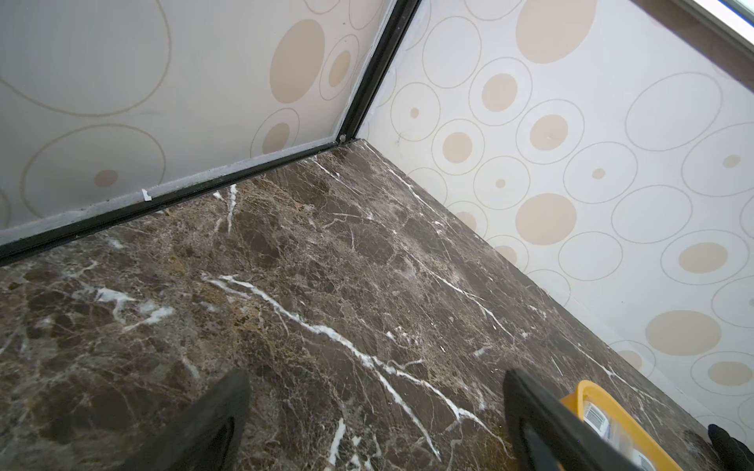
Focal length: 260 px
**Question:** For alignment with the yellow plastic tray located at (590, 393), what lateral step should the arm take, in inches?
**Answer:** Right by 9.0 in

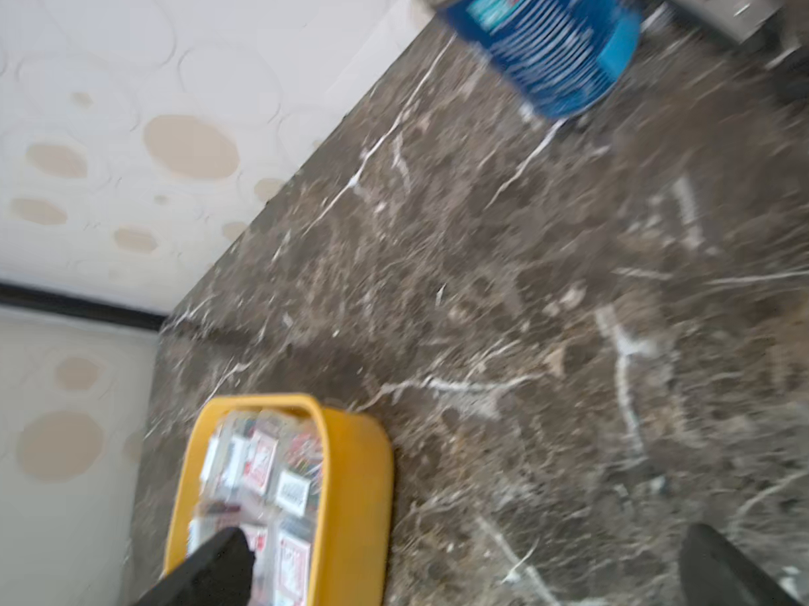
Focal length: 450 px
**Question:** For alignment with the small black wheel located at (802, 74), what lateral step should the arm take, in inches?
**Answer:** Right by 5.7 in

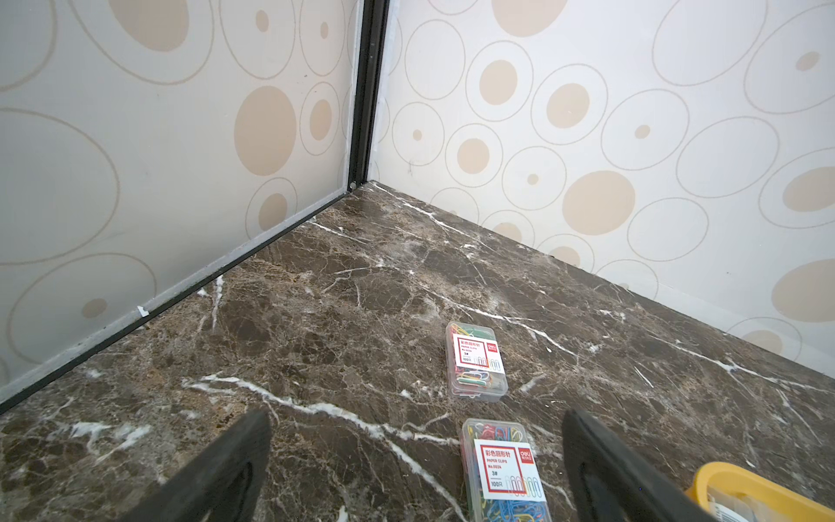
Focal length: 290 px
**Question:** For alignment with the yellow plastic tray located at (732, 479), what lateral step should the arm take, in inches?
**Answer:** Right by 8.9 in

